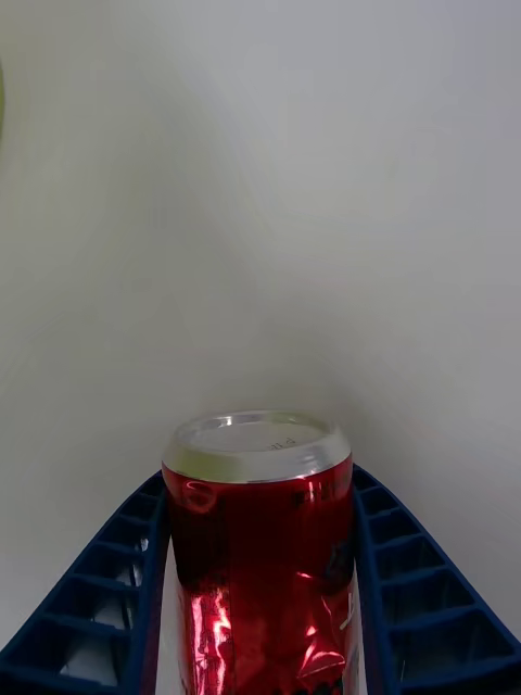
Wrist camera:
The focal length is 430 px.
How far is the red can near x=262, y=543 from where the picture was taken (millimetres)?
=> I'd say 104mm.
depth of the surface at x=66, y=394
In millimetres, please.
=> Somewhere near 153mm.
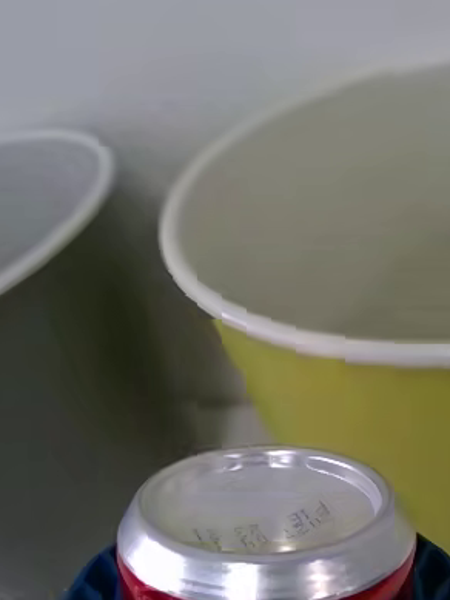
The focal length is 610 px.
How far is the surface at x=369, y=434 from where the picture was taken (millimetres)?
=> I'd say 167mm.
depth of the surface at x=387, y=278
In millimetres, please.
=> Somewhere near 337mm.
